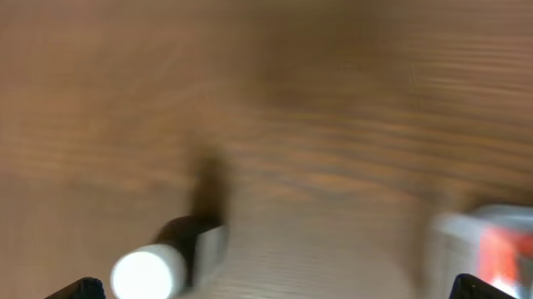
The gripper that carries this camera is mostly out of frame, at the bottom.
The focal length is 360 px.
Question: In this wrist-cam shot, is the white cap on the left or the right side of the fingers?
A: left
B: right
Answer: A: left

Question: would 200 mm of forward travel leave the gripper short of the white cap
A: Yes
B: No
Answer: B: No

